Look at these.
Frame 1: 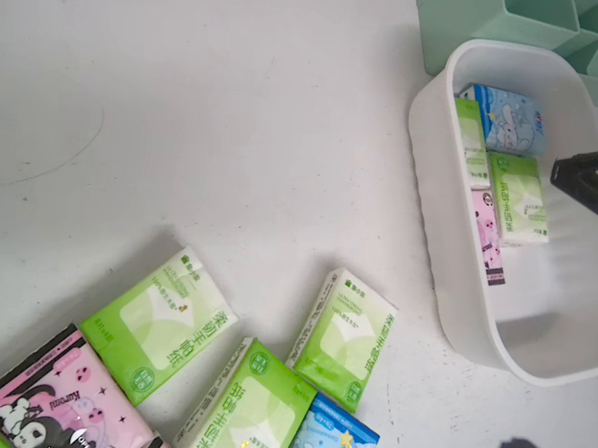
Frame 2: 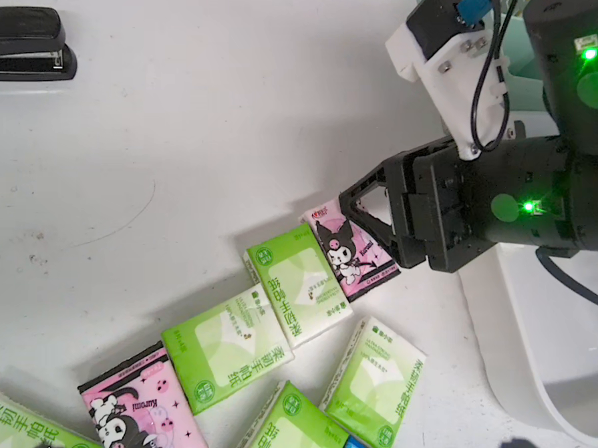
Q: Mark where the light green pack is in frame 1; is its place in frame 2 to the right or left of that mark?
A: right
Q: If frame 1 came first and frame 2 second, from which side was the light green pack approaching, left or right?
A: left
